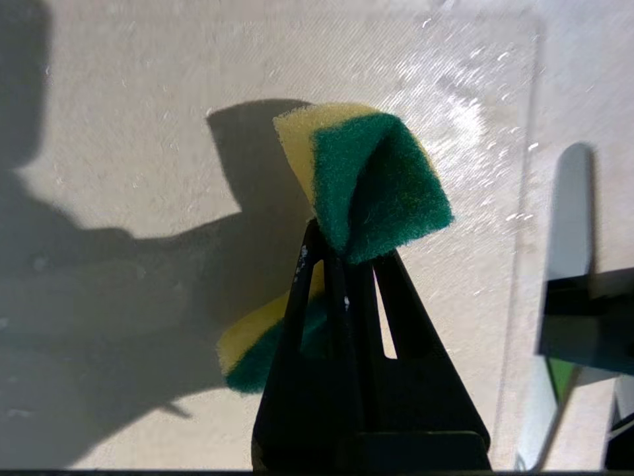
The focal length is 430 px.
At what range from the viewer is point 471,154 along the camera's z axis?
0.548ft

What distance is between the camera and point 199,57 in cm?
14.5

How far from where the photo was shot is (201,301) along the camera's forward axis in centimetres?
16.6

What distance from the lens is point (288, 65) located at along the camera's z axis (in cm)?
14.9

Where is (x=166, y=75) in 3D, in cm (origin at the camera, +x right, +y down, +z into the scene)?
(-5.1, -5.5, 14.5)

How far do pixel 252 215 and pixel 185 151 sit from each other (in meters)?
0.03

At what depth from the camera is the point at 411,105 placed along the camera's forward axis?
0.16 m

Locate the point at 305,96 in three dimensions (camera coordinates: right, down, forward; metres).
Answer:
(-0.004, -0.050, 0.153)

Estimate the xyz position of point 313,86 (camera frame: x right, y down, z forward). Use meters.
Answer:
(-0.002, -0.053, 0.153)

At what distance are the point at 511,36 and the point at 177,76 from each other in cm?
11.9

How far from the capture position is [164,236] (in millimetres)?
159

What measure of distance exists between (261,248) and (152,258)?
0.134 feet

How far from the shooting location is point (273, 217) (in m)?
0.16

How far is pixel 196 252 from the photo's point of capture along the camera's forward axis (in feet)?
0.53

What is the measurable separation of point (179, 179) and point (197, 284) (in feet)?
0.13

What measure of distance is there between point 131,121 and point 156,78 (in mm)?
17

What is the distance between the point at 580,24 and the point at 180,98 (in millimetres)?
145

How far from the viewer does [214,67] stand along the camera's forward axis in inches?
5.76
